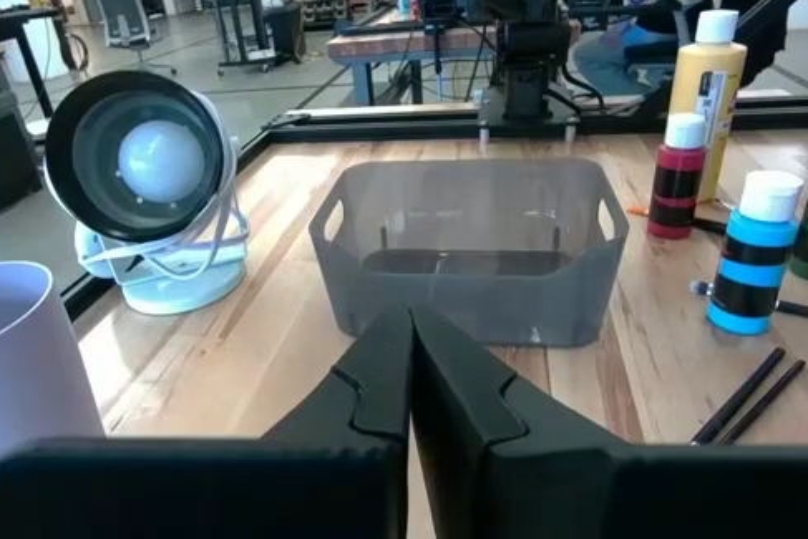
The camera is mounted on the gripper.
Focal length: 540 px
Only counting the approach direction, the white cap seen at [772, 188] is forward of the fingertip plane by 19 centimeters.
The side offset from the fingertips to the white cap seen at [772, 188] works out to 22 centimeters right.
